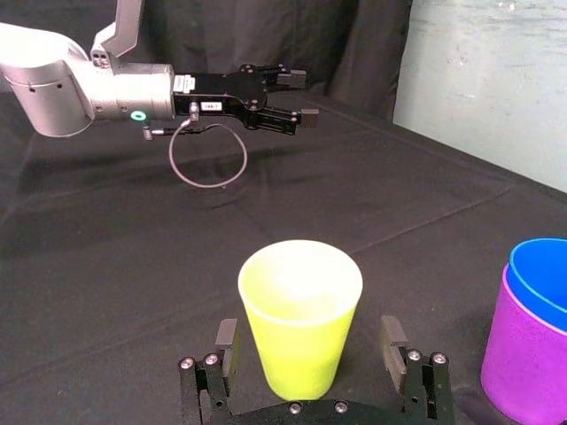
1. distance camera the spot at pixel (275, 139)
58.1 cm from the camera.
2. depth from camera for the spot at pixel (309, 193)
About 42.4 cm from the camera.
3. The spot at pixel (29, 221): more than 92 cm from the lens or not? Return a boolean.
False
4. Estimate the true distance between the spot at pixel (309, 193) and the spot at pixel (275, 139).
It's about 19.2 cm.
